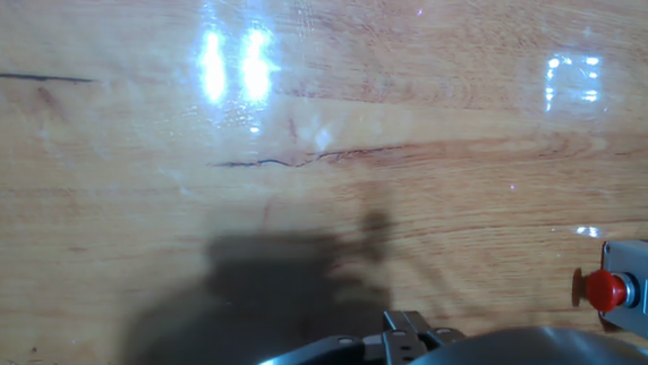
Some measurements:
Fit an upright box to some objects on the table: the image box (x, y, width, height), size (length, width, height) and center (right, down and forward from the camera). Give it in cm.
1. red emergency stop button: [586, 270, 40, 43], [3.5, 1.7, 4.8], [23.7, 9.0, 44.5] cm

